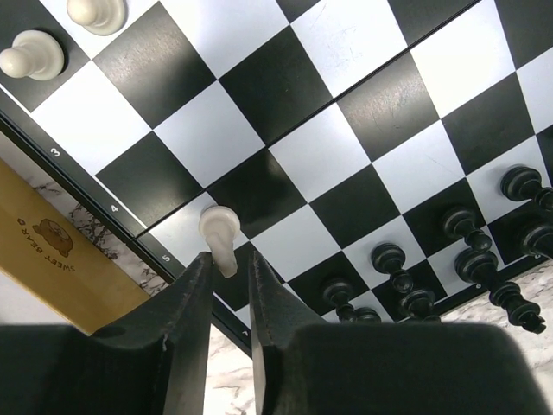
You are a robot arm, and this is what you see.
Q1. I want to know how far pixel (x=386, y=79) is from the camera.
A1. 0.146 meters

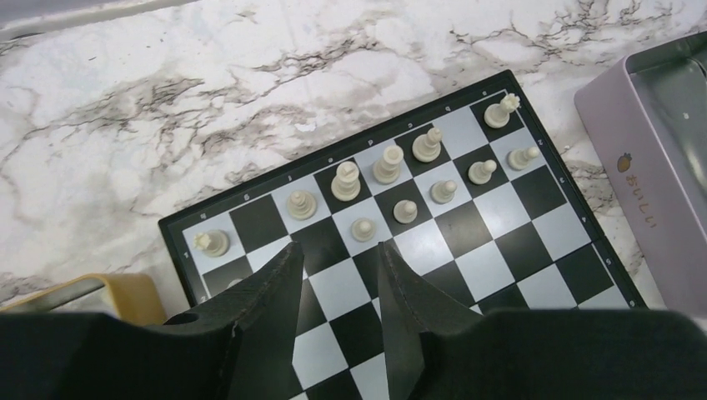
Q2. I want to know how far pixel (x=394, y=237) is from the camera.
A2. 0.248 meters

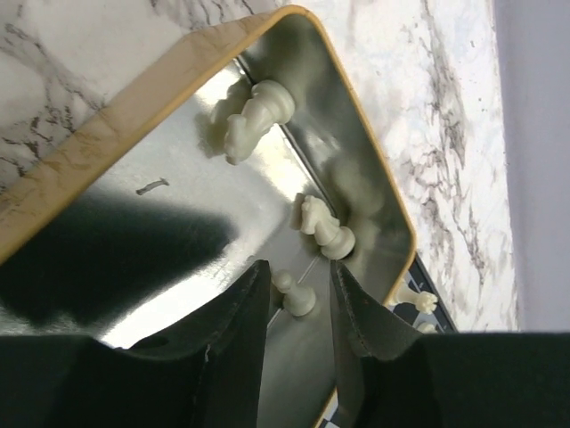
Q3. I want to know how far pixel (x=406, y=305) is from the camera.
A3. 0.236 meters

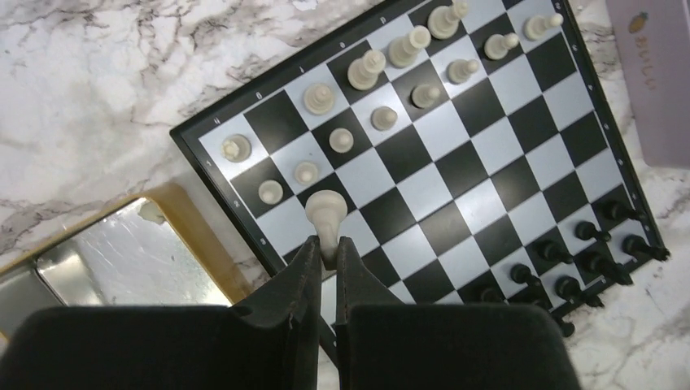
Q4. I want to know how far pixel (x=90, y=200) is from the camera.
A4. 0.241 meters

